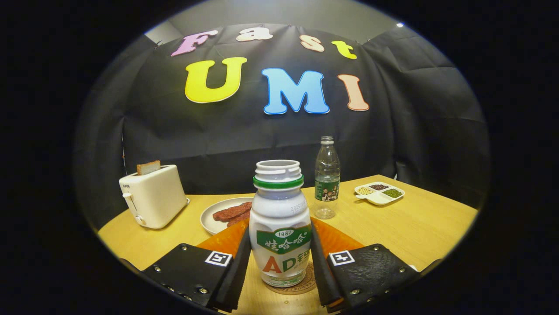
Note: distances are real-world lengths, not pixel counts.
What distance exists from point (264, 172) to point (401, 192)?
41.3cm

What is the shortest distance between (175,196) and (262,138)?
412 millimetres

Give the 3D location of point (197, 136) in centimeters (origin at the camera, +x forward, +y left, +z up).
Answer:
(52.1, 36.6, 13.1)

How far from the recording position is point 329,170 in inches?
10.30

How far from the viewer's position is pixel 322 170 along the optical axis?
0.27 metres

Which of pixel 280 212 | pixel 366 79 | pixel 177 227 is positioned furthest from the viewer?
pixel 366 79

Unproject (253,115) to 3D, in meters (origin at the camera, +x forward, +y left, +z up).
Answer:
(0.577, 0.129, 0.234)

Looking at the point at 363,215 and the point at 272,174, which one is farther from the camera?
the point at 363,215

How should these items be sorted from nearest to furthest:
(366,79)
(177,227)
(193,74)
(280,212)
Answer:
(280,212) → (177,227) → (193,74) → (366,79)

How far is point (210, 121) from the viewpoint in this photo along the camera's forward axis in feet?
1.74

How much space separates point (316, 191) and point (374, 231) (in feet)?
0.52

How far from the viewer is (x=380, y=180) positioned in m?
0.45

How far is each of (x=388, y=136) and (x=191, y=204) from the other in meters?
1.09

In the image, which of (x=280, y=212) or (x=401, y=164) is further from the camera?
(x=401, y=164)

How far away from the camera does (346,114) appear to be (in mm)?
681

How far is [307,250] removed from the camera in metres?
0.11

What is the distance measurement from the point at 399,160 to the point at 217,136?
1.08 meters

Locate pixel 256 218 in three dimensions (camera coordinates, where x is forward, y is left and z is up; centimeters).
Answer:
(10.2, 2.2, -4.9)

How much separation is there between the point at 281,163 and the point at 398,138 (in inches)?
38.98

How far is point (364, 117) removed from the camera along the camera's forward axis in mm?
702

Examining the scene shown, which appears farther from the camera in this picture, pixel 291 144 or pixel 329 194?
pixel 291 144

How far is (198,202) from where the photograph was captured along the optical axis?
0.36 m

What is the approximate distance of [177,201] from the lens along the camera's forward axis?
0.29 m
